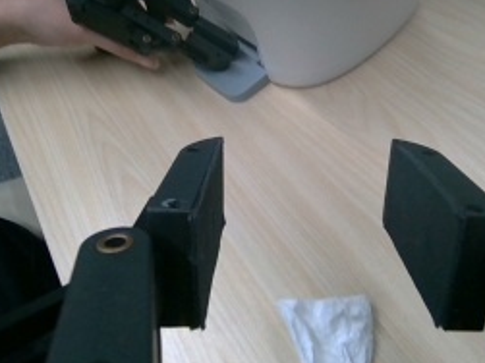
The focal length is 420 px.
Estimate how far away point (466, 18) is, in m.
0.359
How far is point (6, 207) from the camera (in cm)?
42.0
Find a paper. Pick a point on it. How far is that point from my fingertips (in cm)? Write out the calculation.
Where the fingertips would meet: pixel (297, 171), depth ≈ 11.2 cm
Paper: pixel (329, 323), depth ≈ 21.9 cm
Ahead = object depth - fingertip depth = 21.9 - 11.2 = 10.7 cm
Right of the fingertips ≈ 2.6 cm
Down from the fingertips ≈ 8.8 cm
Distance = sqrt(ahead^2 + right^2 + down^2) = sqrt(10.7^2 + 2.6^2 + 8.8^2) = 14.1 cm
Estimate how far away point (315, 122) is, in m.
0.321
